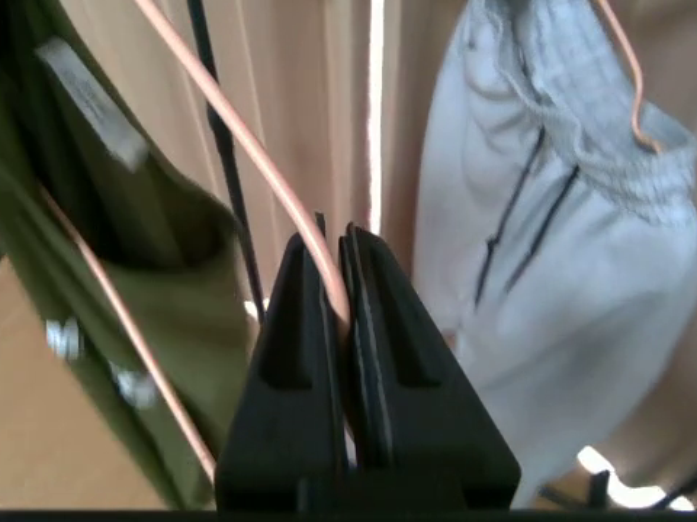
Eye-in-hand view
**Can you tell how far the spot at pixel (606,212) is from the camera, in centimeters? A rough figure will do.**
It's 33 cm away.

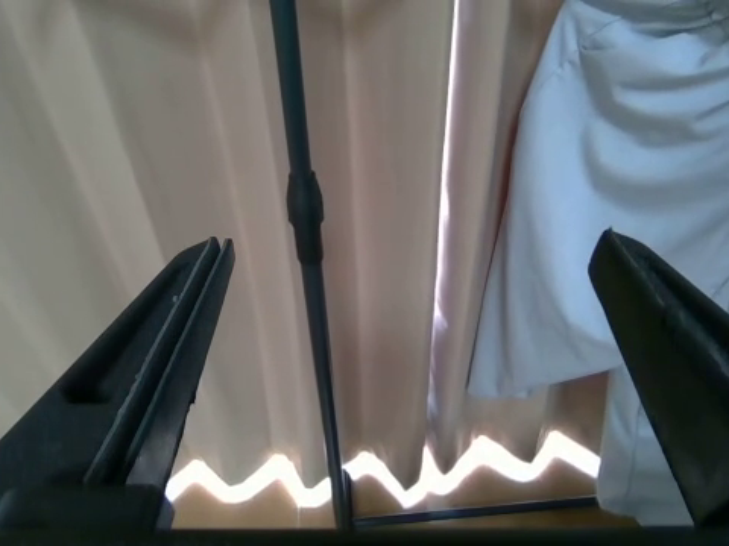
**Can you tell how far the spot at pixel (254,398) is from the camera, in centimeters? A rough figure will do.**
It's 102 cm away.

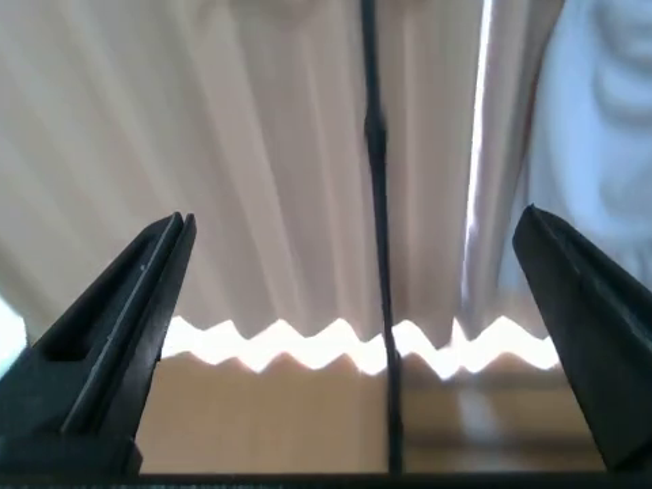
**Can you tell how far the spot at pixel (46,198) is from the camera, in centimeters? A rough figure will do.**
It's 112 cm away.

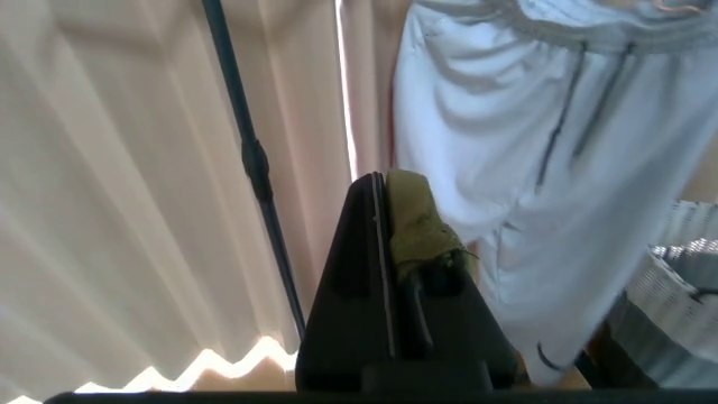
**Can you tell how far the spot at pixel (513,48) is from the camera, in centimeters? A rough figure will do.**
It's 50 cm away.

